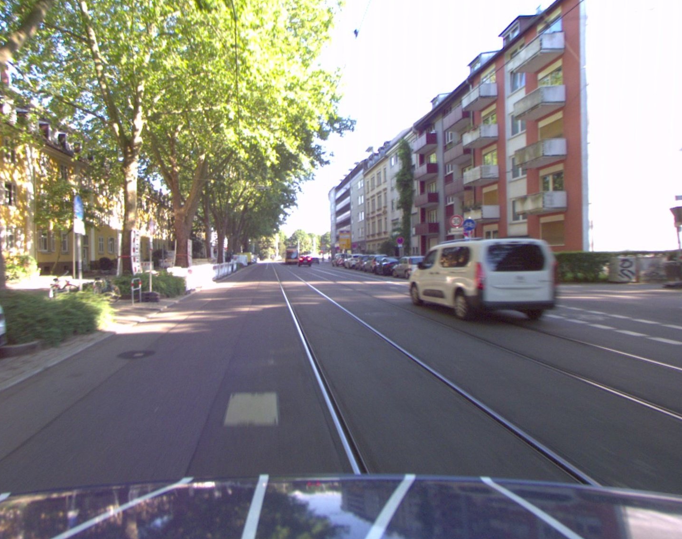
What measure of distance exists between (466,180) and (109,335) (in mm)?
29376

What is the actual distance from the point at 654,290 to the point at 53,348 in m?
20.2

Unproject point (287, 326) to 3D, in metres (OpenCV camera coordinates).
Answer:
(-1.34, 1.33, 10.06)

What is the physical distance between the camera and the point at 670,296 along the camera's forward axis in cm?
1691

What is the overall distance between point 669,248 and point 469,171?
12.4 m

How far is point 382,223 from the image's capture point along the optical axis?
61662mm

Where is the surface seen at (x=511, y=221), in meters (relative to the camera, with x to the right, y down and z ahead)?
(10.61, -3.18, 30.55)

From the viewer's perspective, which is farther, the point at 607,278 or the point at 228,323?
the point at 607,278

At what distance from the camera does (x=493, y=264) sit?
355 inches

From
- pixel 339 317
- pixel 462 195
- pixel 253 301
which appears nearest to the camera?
pixel 339 317

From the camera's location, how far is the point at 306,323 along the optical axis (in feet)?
33.9

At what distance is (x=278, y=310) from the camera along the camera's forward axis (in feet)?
41.9

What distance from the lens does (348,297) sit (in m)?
16.3

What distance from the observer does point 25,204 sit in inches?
1044

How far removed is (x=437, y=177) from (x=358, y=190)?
1354 inches

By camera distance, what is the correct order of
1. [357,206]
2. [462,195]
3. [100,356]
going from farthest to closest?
[357,206] > [462,195] > [100,356]

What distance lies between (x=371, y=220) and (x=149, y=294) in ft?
181

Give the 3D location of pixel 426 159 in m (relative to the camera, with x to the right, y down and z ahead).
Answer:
(8.11, -11.14, 45.82)

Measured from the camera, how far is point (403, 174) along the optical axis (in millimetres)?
48754

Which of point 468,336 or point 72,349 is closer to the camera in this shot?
point 72,349

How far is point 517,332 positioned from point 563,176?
22.0 m

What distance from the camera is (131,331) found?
31.3ft

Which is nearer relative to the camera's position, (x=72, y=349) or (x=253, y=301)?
(x=72, y=349)
